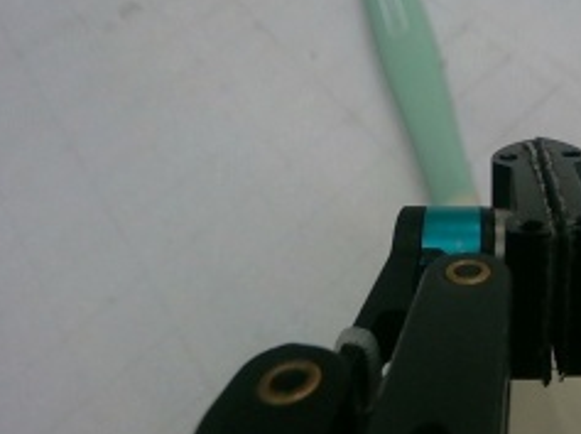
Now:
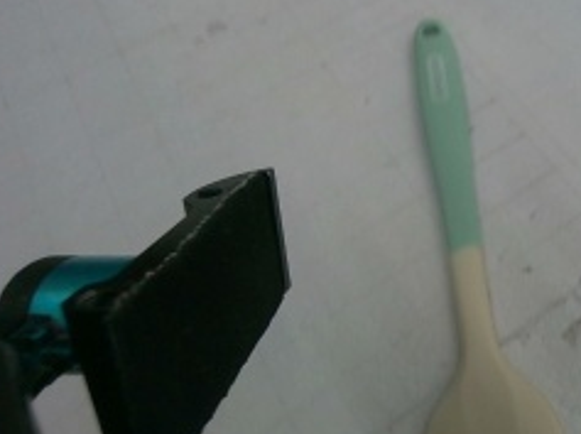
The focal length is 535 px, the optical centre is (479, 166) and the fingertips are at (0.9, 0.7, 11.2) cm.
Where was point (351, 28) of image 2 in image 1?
out of view
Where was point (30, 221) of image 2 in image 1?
out of view
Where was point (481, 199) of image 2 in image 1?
[468, 141]
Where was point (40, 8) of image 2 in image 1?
out of view
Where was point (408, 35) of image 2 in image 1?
out of view
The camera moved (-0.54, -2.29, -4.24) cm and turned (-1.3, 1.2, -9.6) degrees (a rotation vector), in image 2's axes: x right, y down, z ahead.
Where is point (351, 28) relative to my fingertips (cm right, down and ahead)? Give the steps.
In image 1: out of view, so can't triangulate
Depth ≈ 23.3 cm
Right of the camera = (x − centre x) × depth / focal length = (351 − 479) × 23.3 / 535 = -5.6 cm
Down from the camera = (y − centre y) × depth / focal length = (28 − 166) × 23.3 / 535 = -6.0 cm
From the fingertips = (right, down, depth) − fingertips = (-5.6, -6.0, 23.3) − (0.9, 0.7, 11.2) = (-6.5, -6.7, 12.1) cm
Is that point where the fingertips would close? no
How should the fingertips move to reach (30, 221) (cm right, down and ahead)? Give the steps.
In image 1: out of view, so can't triangulate
Depth ≈ 19.0 cm
Right of the camera ≈ -16.1 cm
Down from the camera ≈ 2.0 cm
From the fingertips = (right, down, depth) − fingertips = (-16.1, 2.0, 19.0) − (0.9, 0.7, 11.2) = (-17.0, 1.3, 7.8) cm
Is that point where the fingertips would close? no
